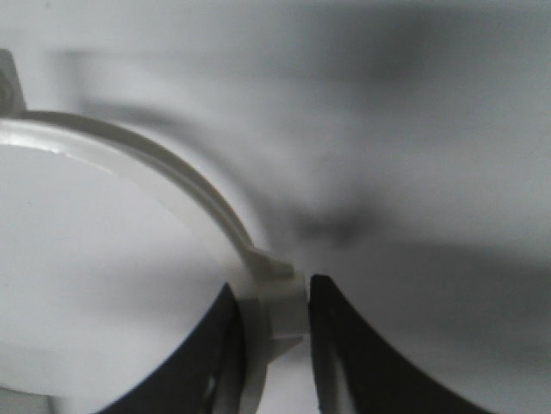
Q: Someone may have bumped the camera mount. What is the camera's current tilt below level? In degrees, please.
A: About 73 degrees.
